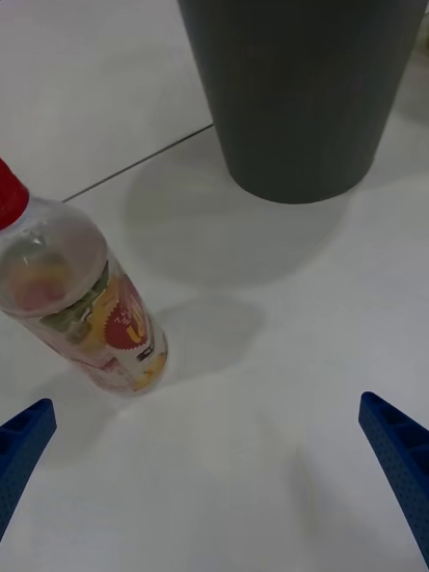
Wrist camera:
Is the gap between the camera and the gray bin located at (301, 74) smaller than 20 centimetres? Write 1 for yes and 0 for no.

0

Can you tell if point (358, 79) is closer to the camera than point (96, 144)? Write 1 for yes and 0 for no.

1

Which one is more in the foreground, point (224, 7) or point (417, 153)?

Of point (417, 153) and point (224, 7), the one nearer the lens is point (224, 7).

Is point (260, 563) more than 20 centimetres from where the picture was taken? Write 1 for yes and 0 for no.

1

